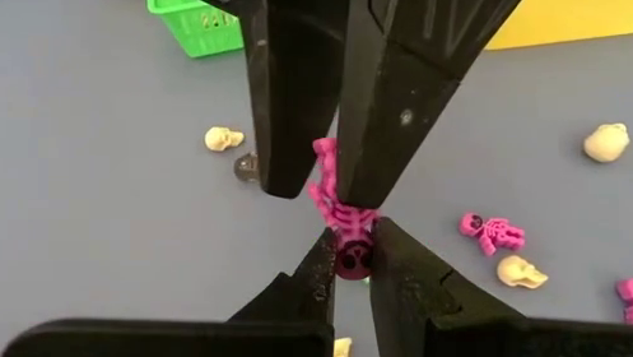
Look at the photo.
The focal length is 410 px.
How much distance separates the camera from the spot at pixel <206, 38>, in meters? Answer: 0.296
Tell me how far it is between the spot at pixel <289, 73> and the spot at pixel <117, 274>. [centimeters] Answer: 18.3
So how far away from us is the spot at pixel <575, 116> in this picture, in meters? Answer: 0.288
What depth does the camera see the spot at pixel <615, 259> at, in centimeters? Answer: 23.9
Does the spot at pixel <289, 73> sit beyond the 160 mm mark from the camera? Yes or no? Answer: no
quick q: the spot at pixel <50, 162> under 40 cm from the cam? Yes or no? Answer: yes
